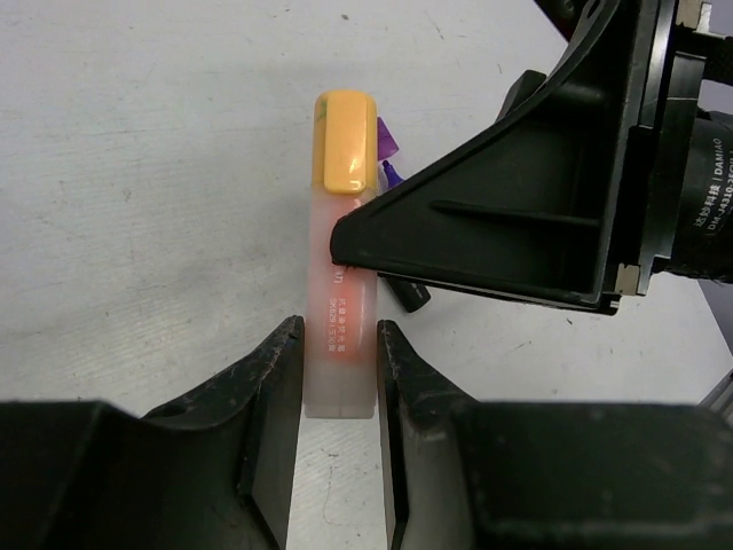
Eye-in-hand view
pixel (308,133) farther than pixel (179,344) by (mm) ... 82
pixel (245,162) depth from viewpoint (mm) ... 310
pixel (395,17) z-depth (mm) ... 426
range to pixel (481,201) (mm) ... 138
pixel (567,158) depth (mm) ... 138
pixel (489,337) / pixel (567,158) distance (mm) ... 258
pixel (489,337) depth (mm) ... 377
